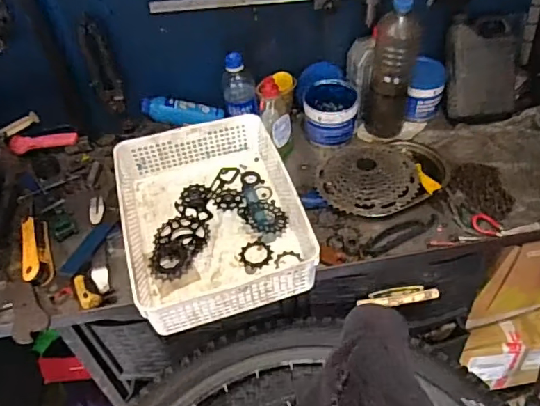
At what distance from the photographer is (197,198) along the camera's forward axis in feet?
2.80

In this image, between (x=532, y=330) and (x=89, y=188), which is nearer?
(x=89, y=188)

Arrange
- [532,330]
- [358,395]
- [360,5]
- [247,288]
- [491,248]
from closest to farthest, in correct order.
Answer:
1. [358,395]
2. [247,288]
3. [491,248]
4. [360,5]
5. [532,330]

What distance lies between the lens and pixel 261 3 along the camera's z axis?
877 millimetres

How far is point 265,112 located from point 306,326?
373mm

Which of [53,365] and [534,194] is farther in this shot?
[53,365]

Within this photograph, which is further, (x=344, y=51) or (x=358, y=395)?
(x=344, y=51)

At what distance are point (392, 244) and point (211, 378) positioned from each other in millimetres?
356

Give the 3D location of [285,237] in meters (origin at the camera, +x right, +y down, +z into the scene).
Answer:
(0.024, 0.054, 0.786)

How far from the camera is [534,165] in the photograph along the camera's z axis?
2.877ft

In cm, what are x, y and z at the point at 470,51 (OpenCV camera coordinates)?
(37.8, -28.5, 93.2)

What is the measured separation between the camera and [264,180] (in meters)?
0.88

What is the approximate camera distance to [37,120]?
99.2 cm

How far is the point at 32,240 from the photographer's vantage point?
82.5cm

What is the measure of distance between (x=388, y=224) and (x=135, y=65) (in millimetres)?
532

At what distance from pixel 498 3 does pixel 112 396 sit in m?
1.03

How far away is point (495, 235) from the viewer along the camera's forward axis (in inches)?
31.06

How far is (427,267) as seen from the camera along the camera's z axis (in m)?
0.84

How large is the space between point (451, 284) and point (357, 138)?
1.065ft

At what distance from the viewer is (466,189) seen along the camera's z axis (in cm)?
84.9

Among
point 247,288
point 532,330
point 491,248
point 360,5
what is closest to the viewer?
point 247,288

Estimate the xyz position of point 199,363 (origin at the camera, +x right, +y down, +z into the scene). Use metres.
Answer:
(-0.111, 0.256, 0.829)

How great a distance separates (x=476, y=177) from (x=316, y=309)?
0.36m
